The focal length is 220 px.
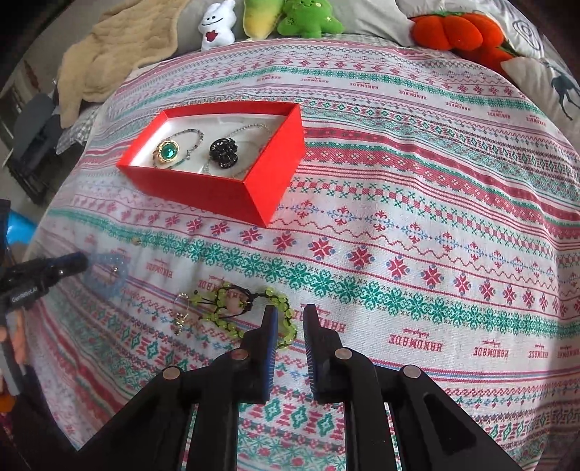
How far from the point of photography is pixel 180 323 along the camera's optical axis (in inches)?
5.97

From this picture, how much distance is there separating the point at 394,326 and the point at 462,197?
0.13 m

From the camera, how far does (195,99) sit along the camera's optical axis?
0.847 feet

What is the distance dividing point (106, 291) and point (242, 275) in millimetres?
160

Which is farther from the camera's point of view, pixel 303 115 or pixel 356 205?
pixel 303 115

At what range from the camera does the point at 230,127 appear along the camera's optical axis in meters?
0.18

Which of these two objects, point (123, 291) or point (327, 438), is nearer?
point (327, 438)

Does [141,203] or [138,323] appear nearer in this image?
[138,323]

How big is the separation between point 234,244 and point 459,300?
0.18 m

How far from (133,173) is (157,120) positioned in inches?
3.23

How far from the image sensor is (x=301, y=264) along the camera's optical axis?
15.3 centimetres

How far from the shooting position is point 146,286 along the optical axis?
0.17 metres

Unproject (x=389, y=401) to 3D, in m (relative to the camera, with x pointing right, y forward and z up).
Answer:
(0.036, 0.062, -0.053)

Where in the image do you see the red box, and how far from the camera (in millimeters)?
(217, 196), 154 millimeters

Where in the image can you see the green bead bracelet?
(279, 300)

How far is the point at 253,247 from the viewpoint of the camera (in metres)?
0.17

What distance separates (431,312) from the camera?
12.8 cm

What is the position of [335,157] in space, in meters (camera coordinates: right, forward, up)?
(0.042, 0.192, 0.090)

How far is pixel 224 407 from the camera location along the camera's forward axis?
0.05m
